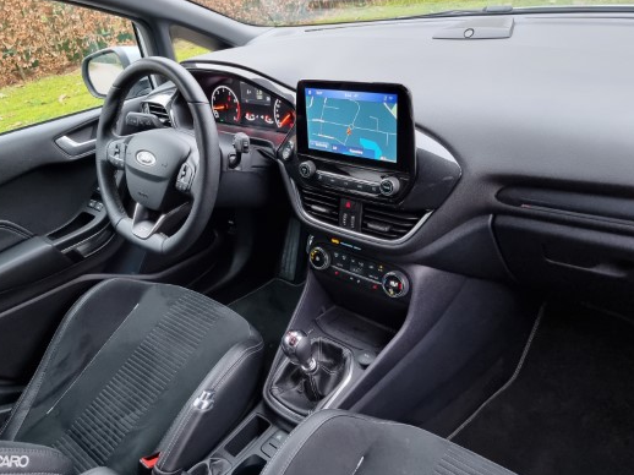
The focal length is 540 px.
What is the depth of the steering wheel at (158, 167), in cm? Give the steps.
Endpoints: (158, 57), (158, 254)
True span ≈ 38.1 cm
Span in pixels = 254 − 57 = 197 px
Depth = focal length × true span / span in pixels = 540 × 38.1 / 197 = 104.4 cm
